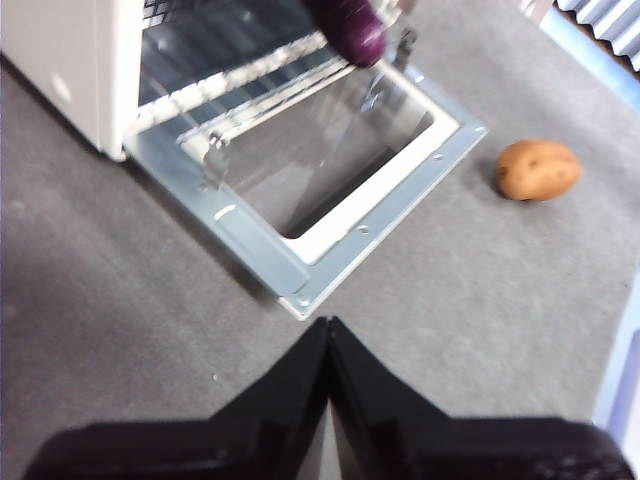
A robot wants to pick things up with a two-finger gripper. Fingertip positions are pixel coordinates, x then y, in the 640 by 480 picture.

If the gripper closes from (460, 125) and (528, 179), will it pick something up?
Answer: No

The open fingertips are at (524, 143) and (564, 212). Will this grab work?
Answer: Yes

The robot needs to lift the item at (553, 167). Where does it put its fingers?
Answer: [[508, 140], [559, 207]]

